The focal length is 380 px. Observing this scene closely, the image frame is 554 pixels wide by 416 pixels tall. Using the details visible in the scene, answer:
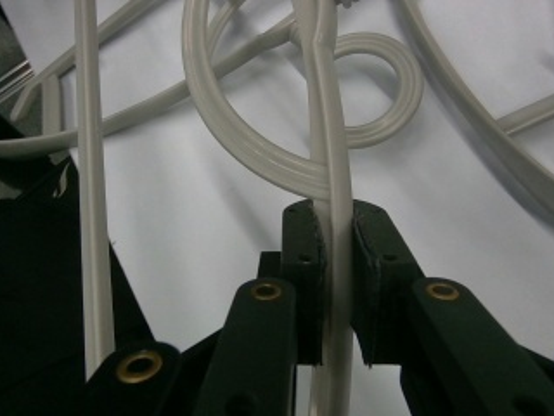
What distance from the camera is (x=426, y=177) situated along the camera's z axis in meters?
0.180

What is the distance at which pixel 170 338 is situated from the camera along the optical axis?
18.7cm

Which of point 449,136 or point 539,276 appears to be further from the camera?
point 449,136

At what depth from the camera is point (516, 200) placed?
166 millimetres

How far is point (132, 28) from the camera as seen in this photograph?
258 mm

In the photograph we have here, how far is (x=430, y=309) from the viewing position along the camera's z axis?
0.199 feet

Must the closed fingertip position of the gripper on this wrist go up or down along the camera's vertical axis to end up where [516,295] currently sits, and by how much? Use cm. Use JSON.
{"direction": "down", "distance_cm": 3.1}

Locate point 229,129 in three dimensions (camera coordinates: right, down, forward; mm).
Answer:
(-12, -20, 97)

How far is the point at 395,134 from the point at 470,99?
40mm

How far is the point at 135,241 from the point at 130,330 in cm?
4.6

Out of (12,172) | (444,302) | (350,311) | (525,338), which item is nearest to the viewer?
(444,302)

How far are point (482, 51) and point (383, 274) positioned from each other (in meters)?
0.178

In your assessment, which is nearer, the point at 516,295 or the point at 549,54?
the point at 516,295

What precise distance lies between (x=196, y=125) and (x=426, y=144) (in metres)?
0.128

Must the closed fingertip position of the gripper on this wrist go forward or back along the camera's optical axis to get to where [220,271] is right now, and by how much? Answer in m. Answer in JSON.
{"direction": "forward", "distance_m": 0.079}

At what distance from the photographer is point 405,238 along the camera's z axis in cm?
17.4

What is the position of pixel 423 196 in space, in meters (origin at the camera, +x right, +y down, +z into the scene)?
(0.071, -0.005, 0.177)

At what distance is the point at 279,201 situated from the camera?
0.638ft

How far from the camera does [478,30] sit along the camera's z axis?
0.196 metres

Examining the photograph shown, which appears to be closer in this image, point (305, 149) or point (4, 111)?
point (305, 149)

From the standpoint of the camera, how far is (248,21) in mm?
235

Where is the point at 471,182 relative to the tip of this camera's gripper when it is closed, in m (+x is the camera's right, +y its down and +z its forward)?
(0.077, -0.018, 0.062)

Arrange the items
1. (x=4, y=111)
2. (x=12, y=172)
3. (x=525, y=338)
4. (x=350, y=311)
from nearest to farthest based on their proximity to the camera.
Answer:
(x=350, y=311)
(x=525, y=338)
(x=12, y=172)
(x=4, y=111)

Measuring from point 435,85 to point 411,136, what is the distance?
0.103 ft

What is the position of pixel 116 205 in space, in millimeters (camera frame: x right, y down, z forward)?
(-90, -1, 218)

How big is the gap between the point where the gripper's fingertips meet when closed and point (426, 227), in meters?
0.082

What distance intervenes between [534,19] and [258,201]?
0.174 metres
